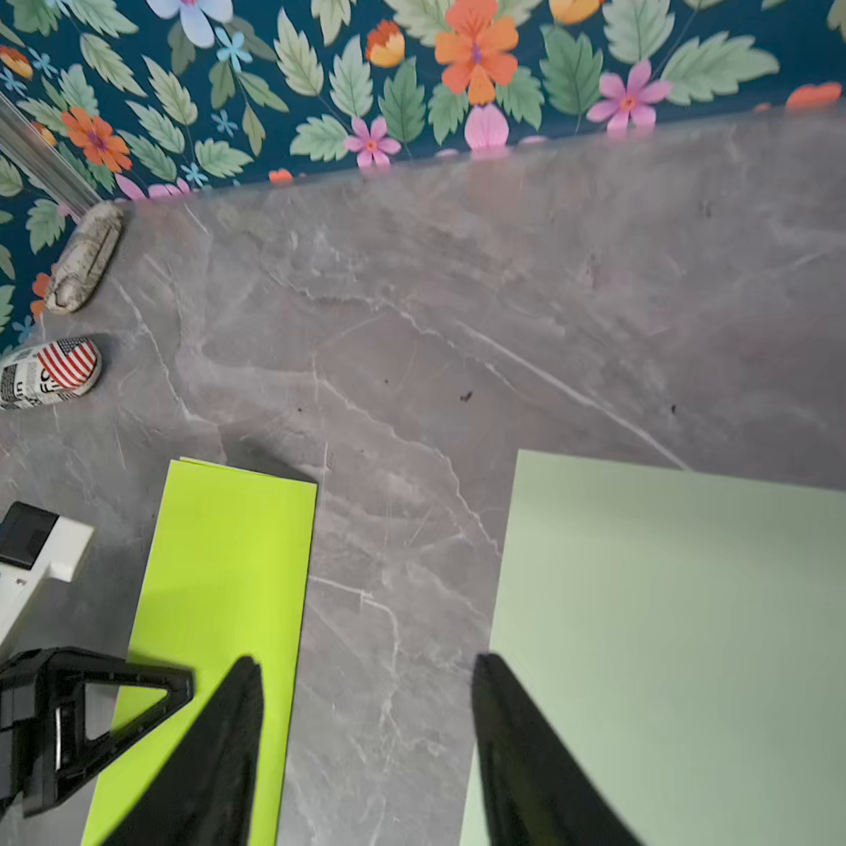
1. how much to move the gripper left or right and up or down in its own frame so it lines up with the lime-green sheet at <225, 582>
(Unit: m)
Left: 0.091 m, then down: 0.160 m
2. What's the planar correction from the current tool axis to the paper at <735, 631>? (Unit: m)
Right: 0.196 m, then down: 0.118 m
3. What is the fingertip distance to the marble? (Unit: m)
0.361 m
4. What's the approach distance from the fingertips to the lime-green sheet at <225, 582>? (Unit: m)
0.184 m
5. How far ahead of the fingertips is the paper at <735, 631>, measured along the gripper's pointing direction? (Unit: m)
0.112 m
